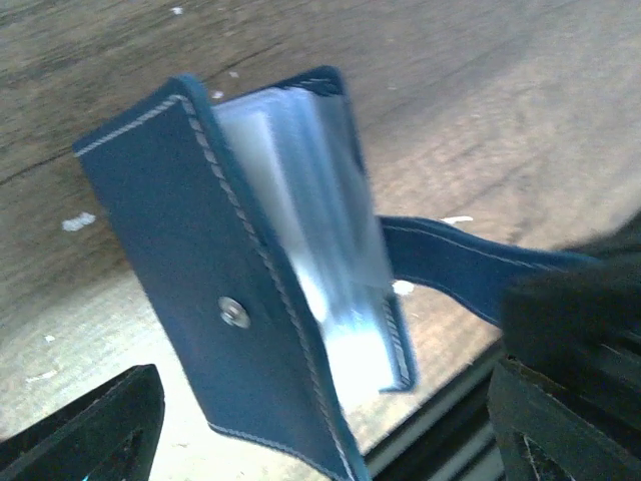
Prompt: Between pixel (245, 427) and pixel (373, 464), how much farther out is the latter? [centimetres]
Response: roughly 7.4 cm

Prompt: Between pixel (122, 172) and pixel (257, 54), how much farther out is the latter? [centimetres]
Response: roughly 3.6 cm

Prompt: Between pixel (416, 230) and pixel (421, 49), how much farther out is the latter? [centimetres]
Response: roughly 5.7 cm

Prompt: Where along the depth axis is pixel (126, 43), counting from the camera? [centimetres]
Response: roughly 12.0 cm

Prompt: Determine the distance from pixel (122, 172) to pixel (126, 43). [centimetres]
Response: roughly 4.8 cm

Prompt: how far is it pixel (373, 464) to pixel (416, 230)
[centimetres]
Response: roughly 14.5 cm

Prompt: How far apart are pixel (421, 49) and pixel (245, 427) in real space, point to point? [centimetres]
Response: roughly 15.8 cm

